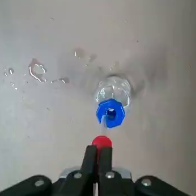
the bottle seen at (x=113, y=95) L-R distance from jaws: right by 1 cm
EE-frame vertical error the bottle seen at (x=113, y=95): up by 2 cm
measured fingertip distance to the red-tipped dropper seen at (x=101, y=141): 1 cm
remaining stroke from the gripper tips to the bottle seen at (x=113, y=95): 14 cm
